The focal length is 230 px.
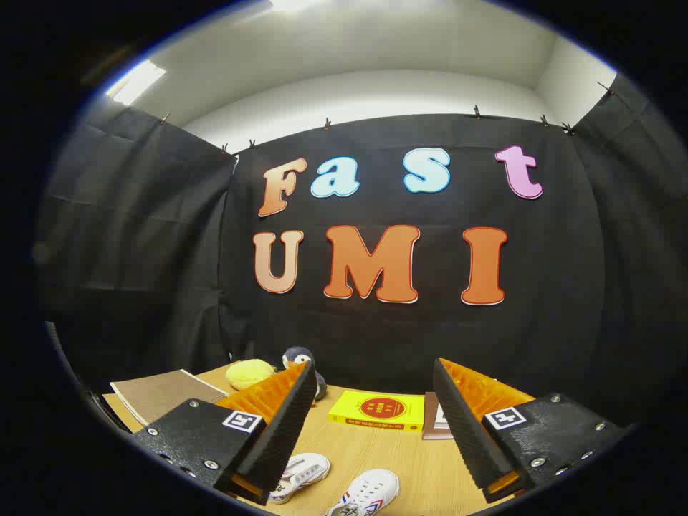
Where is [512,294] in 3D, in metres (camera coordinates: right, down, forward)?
(0.575, 0.142, 0.650)

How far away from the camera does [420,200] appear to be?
825 millimetres

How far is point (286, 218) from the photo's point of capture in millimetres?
1070

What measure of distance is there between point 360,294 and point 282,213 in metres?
0.573

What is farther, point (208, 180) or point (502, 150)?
point (208, 180)

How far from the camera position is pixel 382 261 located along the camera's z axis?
2.796 ft

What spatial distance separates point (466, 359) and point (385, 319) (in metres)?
0.348

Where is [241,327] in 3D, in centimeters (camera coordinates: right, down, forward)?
(-57.6, 42.5, 116.6)

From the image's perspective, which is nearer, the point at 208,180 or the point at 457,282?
the point at 457,282

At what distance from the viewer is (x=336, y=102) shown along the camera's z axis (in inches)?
43.12

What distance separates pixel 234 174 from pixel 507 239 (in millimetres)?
1502

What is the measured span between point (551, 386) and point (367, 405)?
75.2 centimetres

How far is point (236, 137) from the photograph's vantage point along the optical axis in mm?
1368

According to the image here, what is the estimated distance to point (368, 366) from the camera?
82.7 cm

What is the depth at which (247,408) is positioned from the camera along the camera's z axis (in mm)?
81

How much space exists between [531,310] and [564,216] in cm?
44.0

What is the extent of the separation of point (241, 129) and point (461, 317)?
1884mm

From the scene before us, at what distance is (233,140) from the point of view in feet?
4.522

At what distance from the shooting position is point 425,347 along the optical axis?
0.750 metres

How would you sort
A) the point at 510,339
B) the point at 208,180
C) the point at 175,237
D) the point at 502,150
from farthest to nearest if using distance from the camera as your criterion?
the point at 208,180 > the point at 175,237 > the point at 502,150 > the point at 510,339

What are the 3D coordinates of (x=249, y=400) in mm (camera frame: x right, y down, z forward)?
(-50, 78, 88)

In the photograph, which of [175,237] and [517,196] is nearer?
[517,196]

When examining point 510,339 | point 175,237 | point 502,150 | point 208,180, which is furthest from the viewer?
point 208,180
